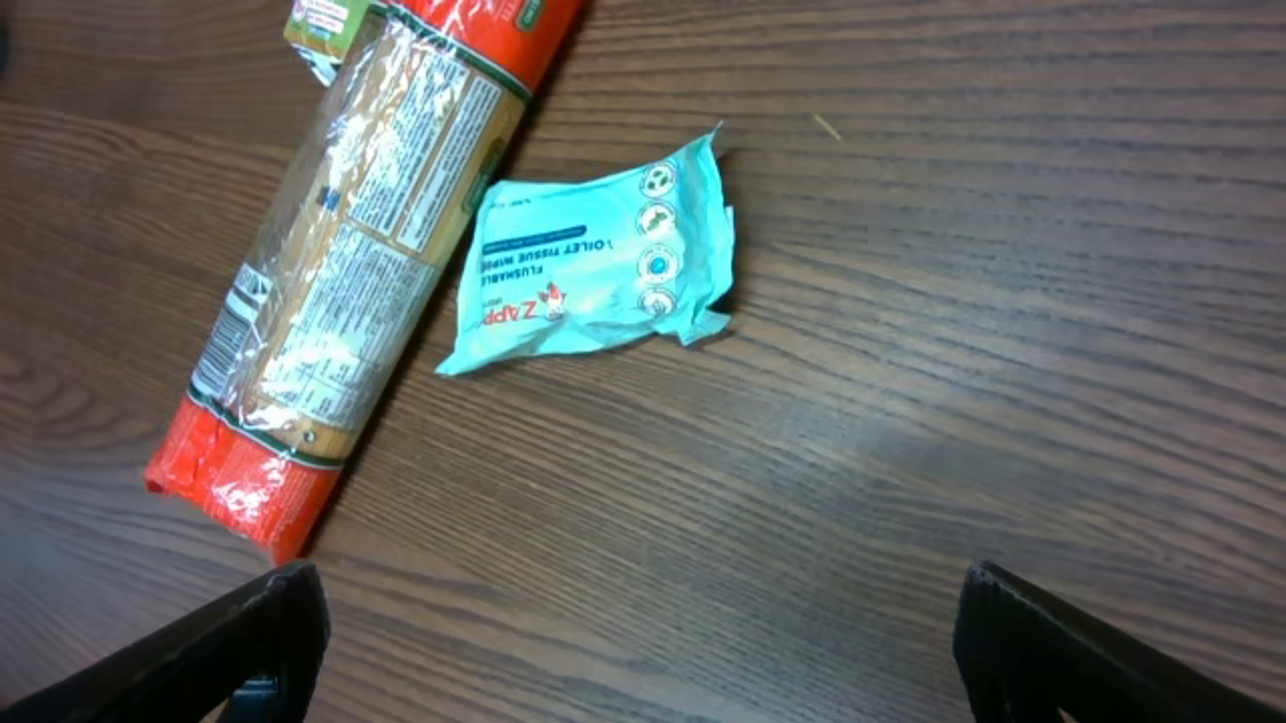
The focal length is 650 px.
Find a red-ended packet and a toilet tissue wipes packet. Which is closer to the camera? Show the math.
Red-ended packet: pixel (390, 171), depth ≈ 25.9 cm
Toilet tissue wipes packet: pixel (599, 254), depth ≈ 22.9 cm
Compare the depths: 22.9 < 25.9
Answer: toilet tissue wipes packet
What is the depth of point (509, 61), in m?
0.259
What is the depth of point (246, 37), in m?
0.366
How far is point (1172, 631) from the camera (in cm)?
18.8
